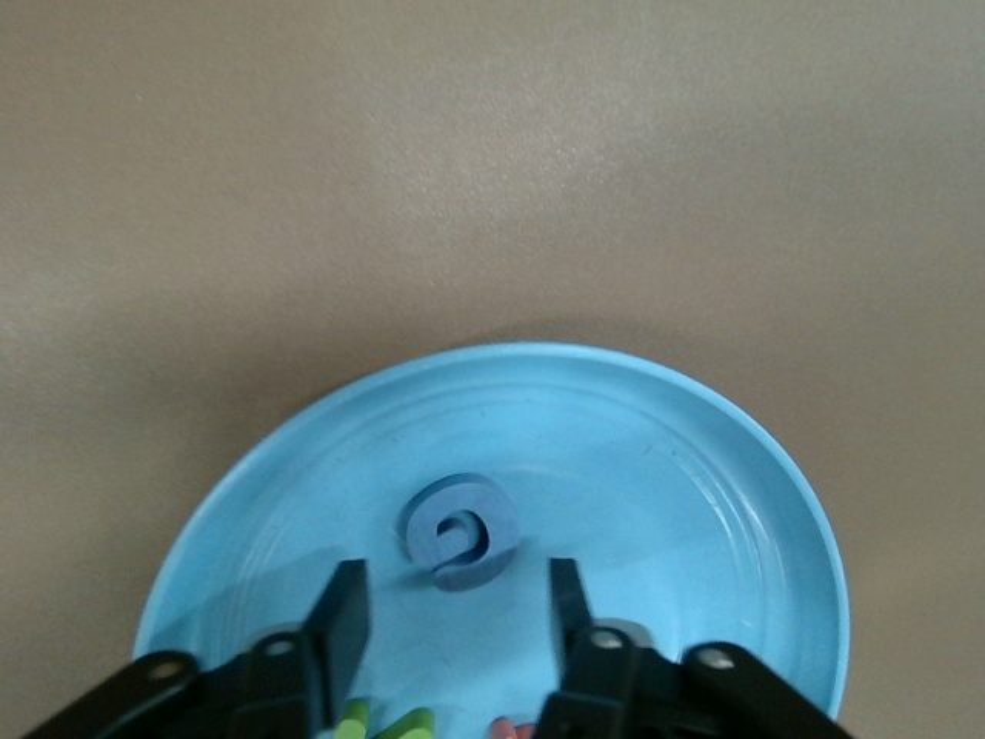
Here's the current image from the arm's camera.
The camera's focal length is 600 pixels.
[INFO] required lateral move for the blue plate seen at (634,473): Right
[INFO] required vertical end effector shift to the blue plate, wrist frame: Up by 0.028 meters
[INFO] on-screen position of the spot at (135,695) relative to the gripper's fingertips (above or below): Below
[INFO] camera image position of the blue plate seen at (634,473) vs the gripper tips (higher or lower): Higher
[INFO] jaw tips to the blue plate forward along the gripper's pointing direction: 0.014 meters
